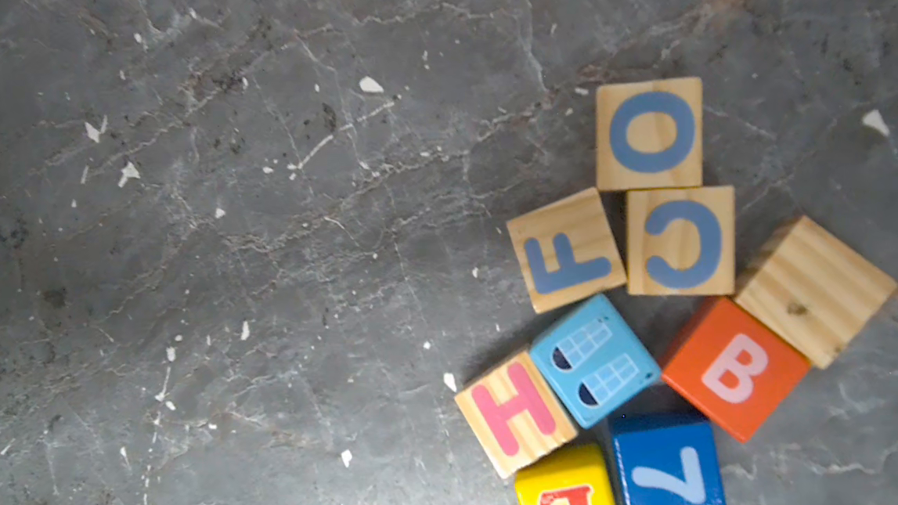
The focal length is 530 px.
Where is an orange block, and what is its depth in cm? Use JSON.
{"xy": [729, 363], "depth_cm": 15.4}
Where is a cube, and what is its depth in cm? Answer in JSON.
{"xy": [567, 500], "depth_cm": 16.4}
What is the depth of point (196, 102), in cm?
21.1
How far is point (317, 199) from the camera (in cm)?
20.1
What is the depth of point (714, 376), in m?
0.15
